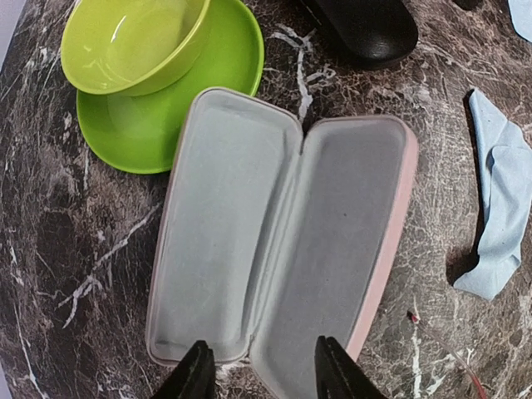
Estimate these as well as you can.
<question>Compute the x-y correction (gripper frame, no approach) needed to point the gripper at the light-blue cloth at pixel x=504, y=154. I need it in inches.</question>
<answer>Right: 6.8 inches, up: 2.2 inches</answer>
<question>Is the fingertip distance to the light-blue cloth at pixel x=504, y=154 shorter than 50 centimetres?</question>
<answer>Yes</answer>
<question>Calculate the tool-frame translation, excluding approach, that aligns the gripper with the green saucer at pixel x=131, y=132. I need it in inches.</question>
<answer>Left: 3.7 inches, up: 2.2 inches</answer>
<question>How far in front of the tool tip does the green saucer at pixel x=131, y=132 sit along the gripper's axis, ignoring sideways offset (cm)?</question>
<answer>12.9 centimetres</answer>
